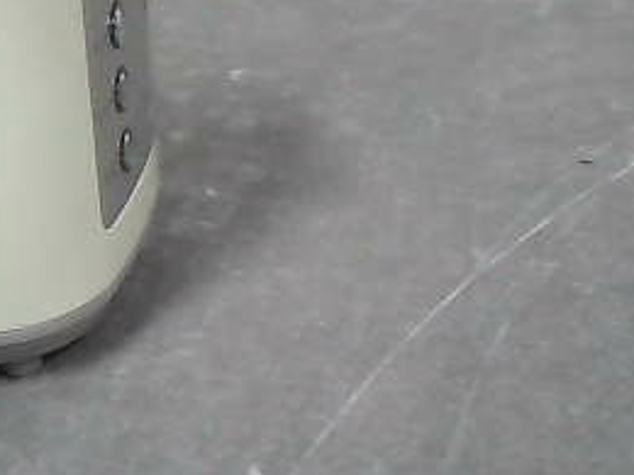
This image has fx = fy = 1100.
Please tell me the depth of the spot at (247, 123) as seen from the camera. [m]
0.536 meters
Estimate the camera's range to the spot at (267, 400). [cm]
34.6 centimeters
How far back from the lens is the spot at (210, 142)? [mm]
518 millimeters
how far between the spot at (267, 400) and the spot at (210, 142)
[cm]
20.0 centimeters
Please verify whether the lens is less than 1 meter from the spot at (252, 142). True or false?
true
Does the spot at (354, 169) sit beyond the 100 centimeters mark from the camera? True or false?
false
